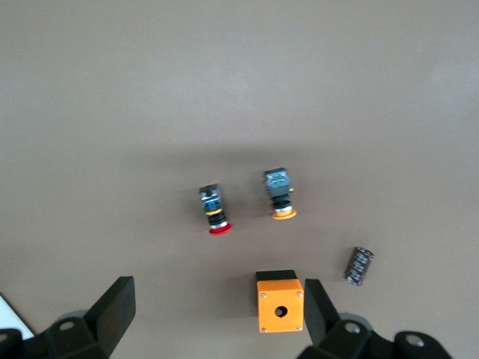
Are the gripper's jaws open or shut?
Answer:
The gripper's jaws are open, with a wide gap between them.
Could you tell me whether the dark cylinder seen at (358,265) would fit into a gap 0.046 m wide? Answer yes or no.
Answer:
Yes
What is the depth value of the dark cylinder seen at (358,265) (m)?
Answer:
0.501 m
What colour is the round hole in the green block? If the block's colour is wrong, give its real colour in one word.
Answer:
Orange
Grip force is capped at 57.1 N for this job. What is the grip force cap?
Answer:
The grip force cap is 57.1 N.
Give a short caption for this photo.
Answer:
A robot gripper hovers over a plain surface with a few small objects scattered on it.
